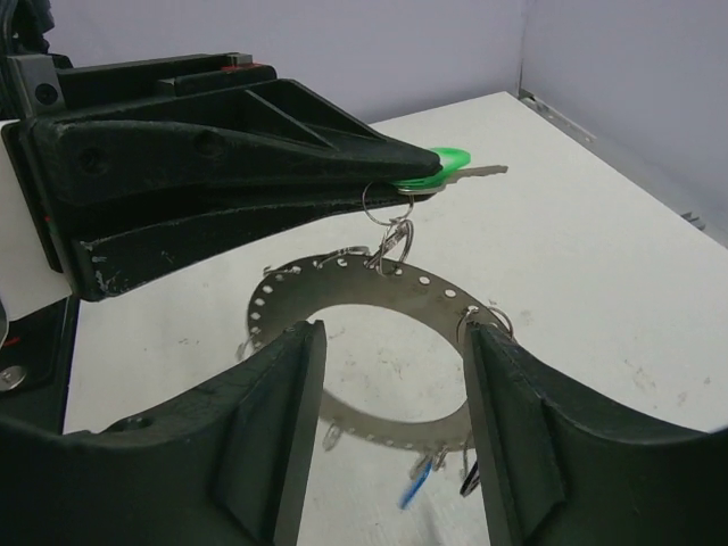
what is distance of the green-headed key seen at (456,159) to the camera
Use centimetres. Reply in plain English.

The green-headed key seen at (456,159) sits about 19.2 cm away.

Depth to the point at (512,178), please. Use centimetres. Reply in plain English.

Roughly 67.5 cm from the viewpoint.

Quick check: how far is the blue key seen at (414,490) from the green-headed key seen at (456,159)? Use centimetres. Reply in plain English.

Approximately 28.0 cm.

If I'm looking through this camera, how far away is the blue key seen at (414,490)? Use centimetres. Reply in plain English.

I'd estimate 37.6 cm.

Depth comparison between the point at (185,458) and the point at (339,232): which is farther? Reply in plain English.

The point at (339,232) is more distant.

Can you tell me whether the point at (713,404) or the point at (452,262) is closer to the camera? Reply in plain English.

The point at (713,404), by the look of it.

